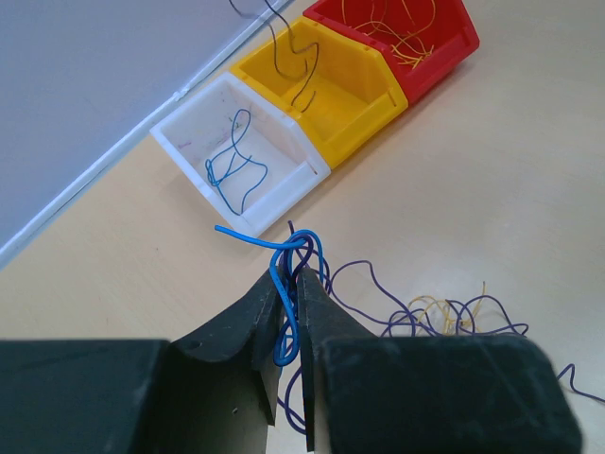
The breadth of the white bin seen at (194, 132) is about 0.118 meters.
The vector from the white bin seen at (194, 132) to the yellow bin seen at (354, 94) has a length of 0.208 meters.
Along the camera's viewing axis, the white bin seen at (194, 132) is 0.458 meters out.
